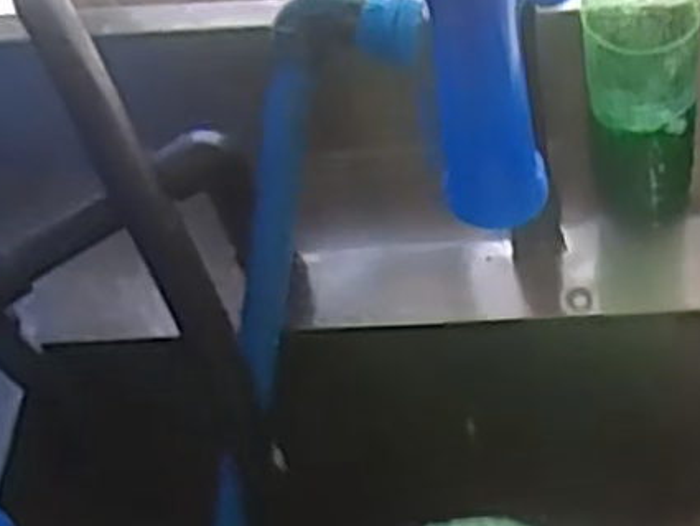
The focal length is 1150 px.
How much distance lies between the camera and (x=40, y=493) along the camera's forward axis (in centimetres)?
63.0

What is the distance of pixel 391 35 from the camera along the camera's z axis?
0.553 metres

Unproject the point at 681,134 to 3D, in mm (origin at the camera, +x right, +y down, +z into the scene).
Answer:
(165, -65, 555)

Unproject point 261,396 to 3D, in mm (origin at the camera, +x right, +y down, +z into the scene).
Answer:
(-41, 67, 602)

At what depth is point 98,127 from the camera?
0.553 metres

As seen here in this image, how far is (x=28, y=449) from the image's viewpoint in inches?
24.38

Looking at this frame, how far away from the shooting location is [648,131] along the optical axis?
1.793ft

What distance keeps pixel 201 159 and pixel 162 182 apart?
0.024m

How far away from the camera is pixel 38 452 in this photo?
0.626 metres

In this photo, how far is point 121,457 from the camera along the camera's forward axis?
675 mm

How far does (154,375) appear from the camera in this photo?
0.676m

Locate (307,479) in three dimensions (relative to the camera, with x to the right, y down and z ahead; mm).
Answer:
(-25, 146, 799)

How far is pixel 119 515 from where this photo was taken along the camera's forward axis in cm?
68.5
